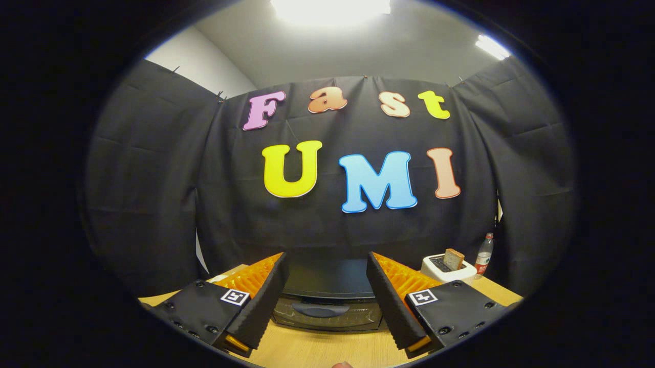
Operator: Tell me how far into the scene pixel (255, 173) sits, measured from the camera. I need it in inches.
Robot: 32.2
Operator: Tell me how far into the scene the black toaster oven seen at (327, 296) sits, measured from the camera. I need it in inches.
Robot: 10.6
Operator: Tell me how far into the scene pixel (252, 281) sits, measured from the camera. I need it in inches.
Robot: 3.4
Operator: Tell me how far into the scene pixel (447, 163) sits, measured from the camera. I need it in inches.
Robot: 28.8
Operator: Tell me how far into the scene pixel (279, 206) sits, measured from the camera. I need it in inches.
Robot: 30.4
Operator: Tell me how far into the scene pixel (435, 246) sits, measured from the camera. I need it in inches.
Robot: 26.2
